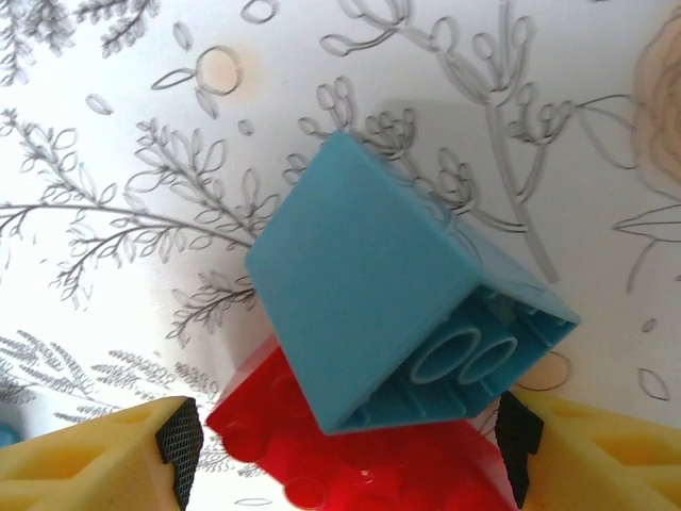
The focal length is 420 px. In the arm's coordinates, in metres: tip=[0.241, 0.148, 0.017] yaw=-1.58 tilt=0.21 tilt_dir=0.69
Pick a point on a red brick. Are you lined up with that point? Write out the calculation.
Red brick: pixel (362, 463)
Going straight down, the gripper lands at: (348, 413)
Offset right in the picture ≈ 0.004 m
Offset up in the picture ≈ -0.003 m
Picture right, in the arm's axes = (cos(yaw), sin(yaw)) = (cos(-1.58), sin(-1.58)) = (-0.009, -1.000)
Picture up, in the arm's axes = (-sin(yaw), cos(yaw)) = (1.000, -0.009)
Move = offset right × picture right + offset up × picture up = 0.004 × (-0.009, -1.000) + (-0.003) × (1.000, -0.009) = (-0.003, -0.004) m
New position = tip + move = (0.241, 0.148) + (-0.003, -0.004) = (0.238, 0.144) m
Distance to move = √((-0.003)² + (-0.004)²) = 0.005 m
Lined up (within 0.02 m)? 0.005 < 0.02, so yes
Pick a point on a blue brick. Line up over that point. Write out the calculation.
Blue brick: pixel (372, 287)
Going straight down, the gripper lands at: (348, 413)
Offset right in the picture ≈ 0.007 m
Offset up in the picture ≈ 0.038 m
Picture right, in the arm's axes = (cos(yaw), sin(yaw)) = (cos(-1.58), sin(-1.58)) = (-0.009, -1.000)
Picture up, in the arm's axes = (-sin(yaw), cos(yaw)) = (1.000, -0.009)
Move = offset right × picture right + offset up × picture up = 0.007 × (-0.009, -1.000) + 0.038 × (1.000, -0.009) = (0.038, -0.007) m
New position = tip + move = (0.241, 0.148) + (0.038, -0.007) = (0.279, 0.141) m
Distance to move = √(0.038² + (-0.007)²) = 0.039 m
Lined up before the move (within 0.02 m)? 0.039 ≥ 0.02, so no
